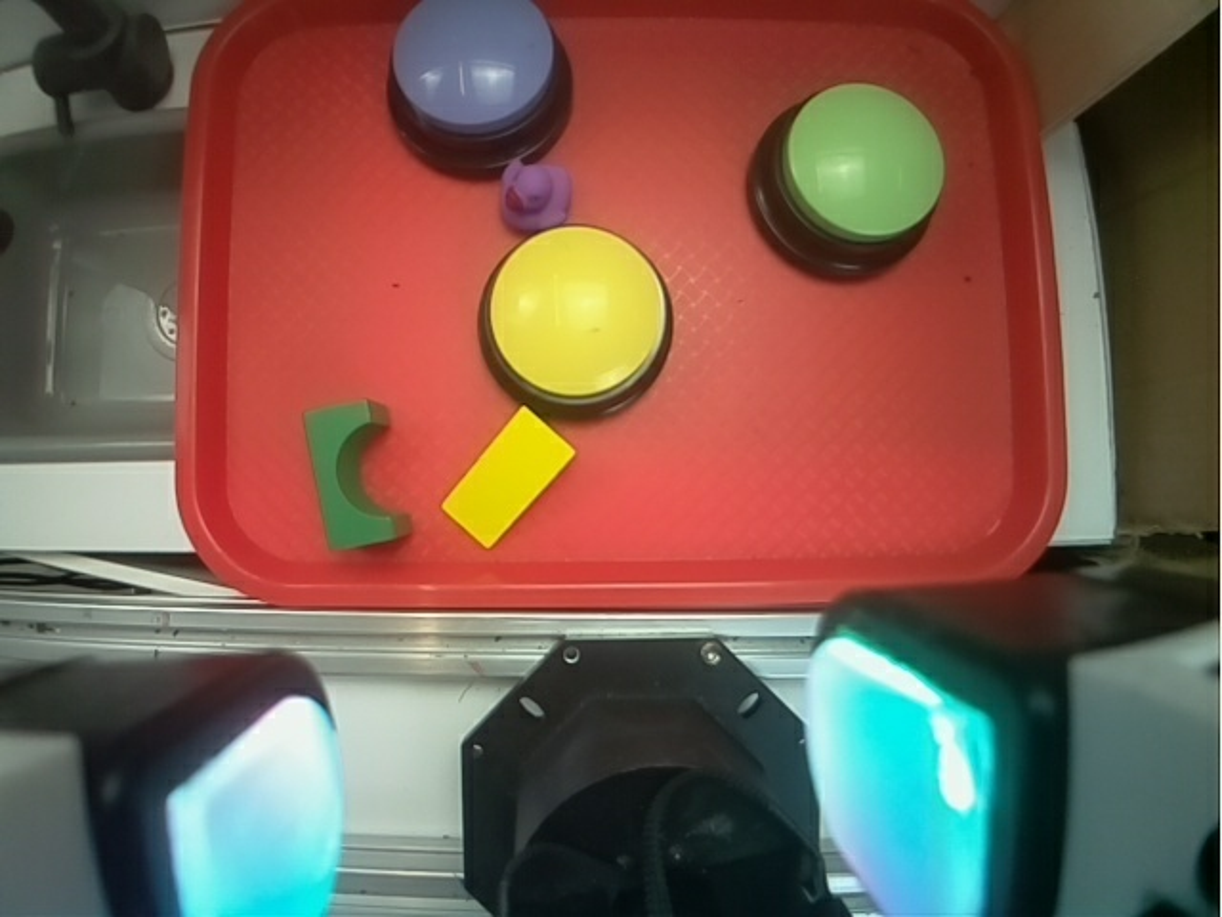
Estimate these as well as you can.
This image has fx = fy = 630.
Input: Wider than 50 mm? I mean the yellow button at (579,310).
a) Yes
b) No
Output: a
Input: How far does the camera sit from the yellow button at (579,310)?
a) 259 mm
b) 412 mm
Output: a
